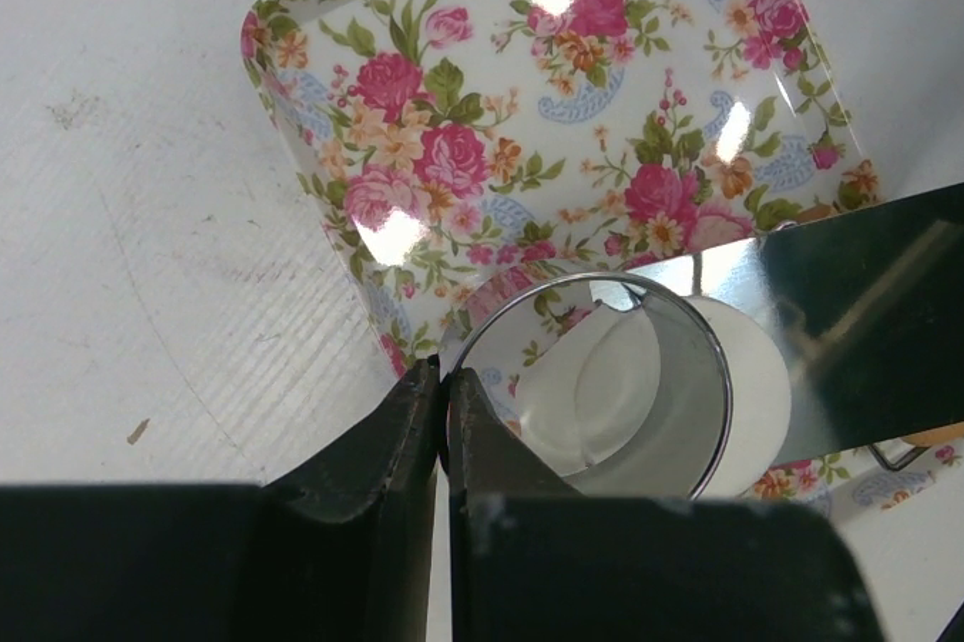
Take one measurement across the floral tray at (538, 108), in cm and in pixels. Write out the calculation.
Actual size ≈ 21.5 cm
Edge pixels: (304, 190), (805, 12)
Size in the image = √((805 - 304)² + (190 - 12)²) = 532 px
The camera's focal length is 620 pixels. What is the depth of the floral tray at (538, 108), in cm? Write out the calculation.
Depth = focal length · actual size / size in the image = 620 · 21.5 / 532 = 25.1 cm
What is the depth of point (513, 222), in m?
0.255
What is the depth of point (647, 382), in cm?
17.8
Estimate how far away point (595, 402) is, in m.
0.179
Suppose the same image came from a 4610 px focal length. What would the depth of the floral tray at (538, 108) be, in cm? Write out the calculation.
Depth = focal length · actual size / size in the image = 4610 · 21.5 / 532 = 186.3 cm
